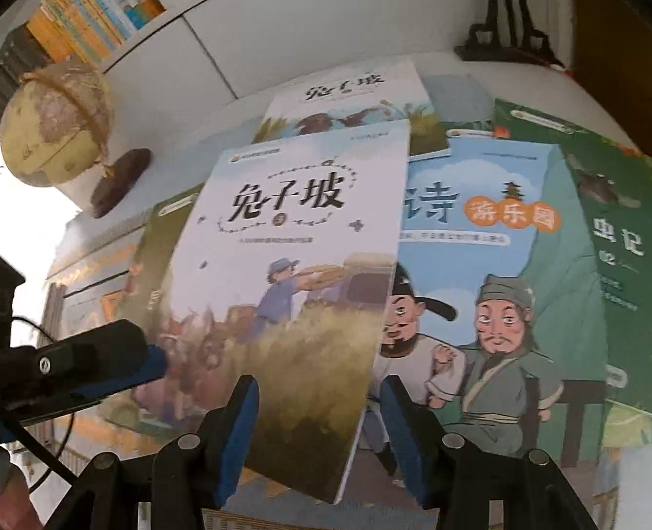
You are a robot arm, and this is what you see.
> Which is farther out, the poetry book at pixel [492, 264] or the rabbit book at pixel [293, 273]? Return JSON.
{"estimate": "rabbit book"}
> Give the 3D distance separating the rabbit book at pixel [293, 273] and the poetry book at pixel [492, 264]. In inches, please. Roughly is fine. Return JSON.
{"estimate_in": 4}
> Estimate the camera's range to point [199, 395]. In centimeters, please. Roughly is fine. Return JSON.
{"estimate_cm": 14}
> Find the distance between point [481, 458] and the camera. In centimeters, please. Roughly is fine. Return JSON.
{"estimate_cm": 6}
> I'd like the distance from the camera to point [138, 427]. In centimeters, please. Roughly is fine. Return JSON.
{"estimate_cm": 16}
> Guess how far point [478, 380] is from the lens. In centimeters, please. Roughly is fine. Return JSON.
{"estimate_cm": 11}
